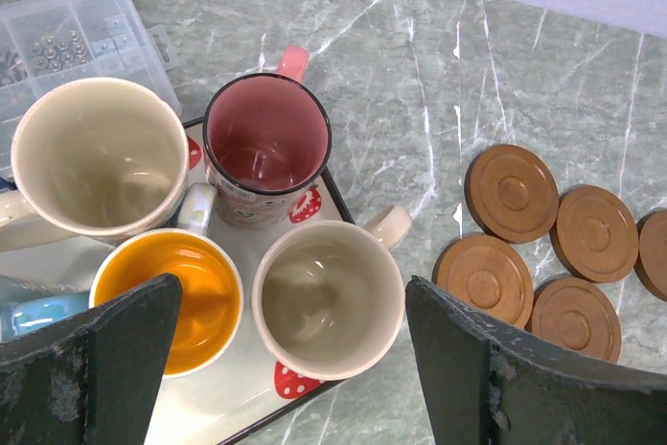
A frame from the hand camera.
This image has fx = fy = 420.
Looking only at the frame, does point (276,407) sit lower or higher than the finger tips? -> Point (276,407) is lower in the frame.
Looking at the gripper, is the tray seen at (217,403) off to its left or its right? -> Left, no doubt.
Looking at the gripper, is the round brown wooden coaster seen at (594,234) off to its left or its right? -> Right, no doubt.
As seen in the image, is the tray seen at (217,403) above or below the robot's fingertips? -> In the image, the tray seen at (217,403) is below the robot's fingertips.
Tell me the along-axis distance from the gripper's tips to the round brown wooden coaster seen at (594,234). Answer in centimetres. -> Roughly 21.0 cm.
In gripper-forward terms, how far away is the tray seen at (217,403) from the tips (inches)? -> 1.0 in or so.
